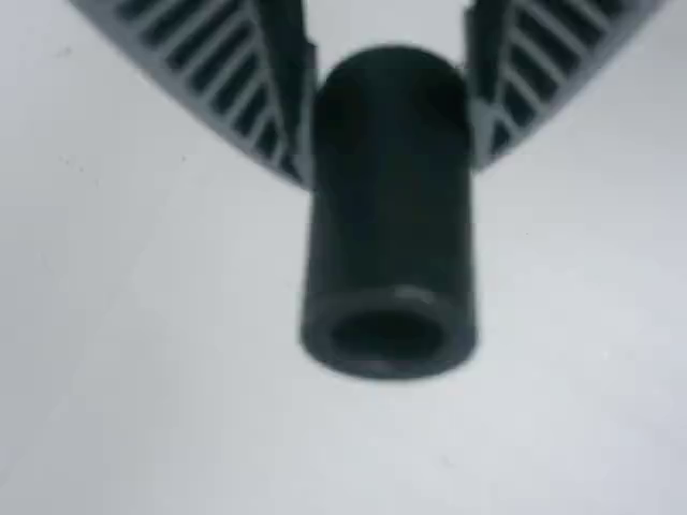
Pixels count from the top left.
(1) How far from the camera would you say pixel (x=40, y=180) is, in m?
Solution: 0.279 meters, roughly.
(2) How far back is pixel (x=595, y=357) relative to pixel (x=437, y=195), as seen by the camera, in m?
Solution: 0.217 meters.
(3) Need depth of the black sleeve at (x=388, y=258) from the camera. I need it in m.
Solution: I'd estimate 0.085 meters.
